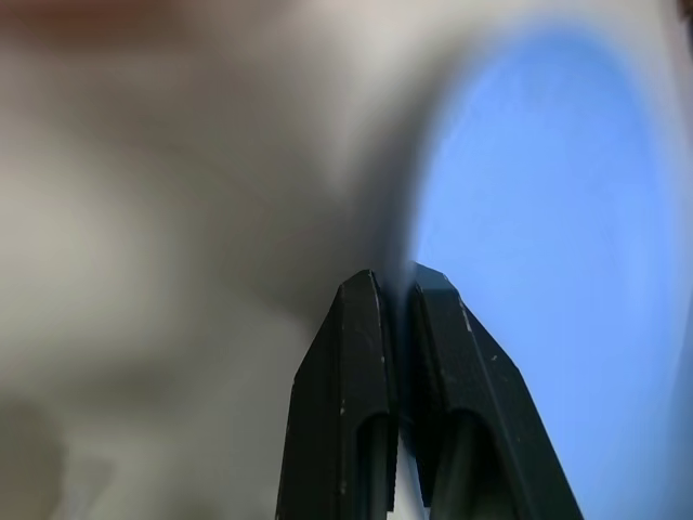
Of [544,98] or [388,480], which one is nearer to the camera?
[388,480]

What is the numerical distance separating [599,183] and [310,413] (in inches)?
5.83

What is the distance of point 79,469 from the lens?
73mm

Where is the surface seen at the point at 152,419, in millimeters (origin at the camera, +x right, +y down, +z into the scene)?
(-36, 30, 80)

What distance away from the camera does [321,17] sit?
0.108m

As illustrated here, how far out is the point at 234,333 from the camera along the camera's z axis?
91 millimetres

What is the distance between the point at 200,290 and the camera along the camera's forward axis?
0.290 ft

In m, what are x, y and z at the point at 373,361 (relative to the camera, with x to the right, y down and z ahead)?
(0.005, 0.015, 0.065)

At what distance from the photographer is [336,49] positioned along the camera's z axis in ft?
0.369

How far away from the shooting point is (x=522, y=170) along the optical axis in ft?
0.431

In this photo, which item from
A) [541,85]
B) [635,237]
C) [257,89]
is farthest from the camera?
[635,237]

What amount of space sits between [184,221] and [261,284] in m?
0.021

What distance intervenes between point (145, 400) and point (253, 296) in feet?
0.096

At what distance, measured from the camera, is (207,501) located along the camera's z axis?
0.083m

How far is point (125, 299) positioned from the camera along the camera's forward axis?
80mm

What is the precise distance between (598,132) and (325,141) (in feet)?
0.347

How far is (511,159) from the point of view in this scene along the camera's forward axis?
0.128 metres

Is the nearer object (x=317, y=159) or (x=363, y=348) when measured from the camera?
(x=363, y=348)

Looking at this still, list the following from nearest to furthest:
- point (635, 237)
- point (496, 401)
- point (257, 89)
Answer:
point (496, 401) < point (257, 89) < point (635, 237)

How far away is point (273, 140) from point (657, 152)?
0.171 meters

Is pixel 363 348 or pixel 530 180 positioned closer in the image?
pixel 363 348

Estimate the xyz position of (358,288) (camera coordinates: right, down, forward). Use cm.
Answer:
(0.3, 0.5, 7.7)

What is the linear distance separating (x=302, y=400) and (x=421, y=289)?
0.029 metres
